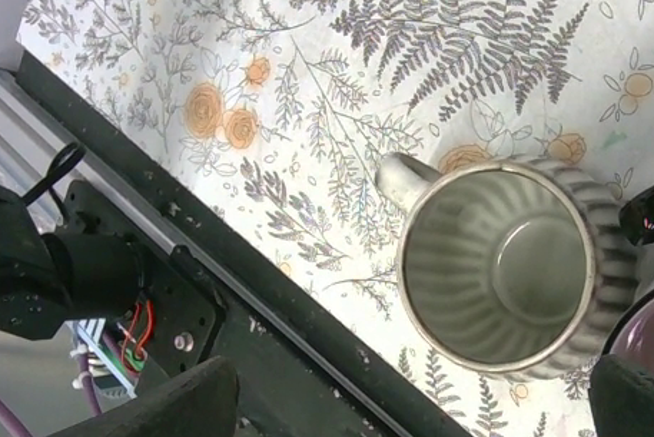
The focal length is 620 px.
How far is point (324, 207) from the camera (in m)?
0.388
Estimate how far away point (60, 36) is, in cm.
52.3
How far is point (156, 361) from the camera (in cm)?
46.4
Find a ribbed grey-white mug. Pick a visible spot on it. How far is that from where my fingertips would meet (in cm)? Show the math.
Where the fingertips would meet: at (413, 370), depth ≈ 14.9 cm
Ribbed grey-white mug: at (518, 280), depth ≈ 31.8 cm
Ahead = object depth - fingertip depth = 31.8 - 14.9 = 16.9 cm
Right of the fingertips ≈ 5.3 cm
Down from the fingertips ≈ -2.5 cm
Straight-line distance = √(ahead² + right² + down²) = √(16.9² + 5.3² + (-2.5)²) = 17.9 cm
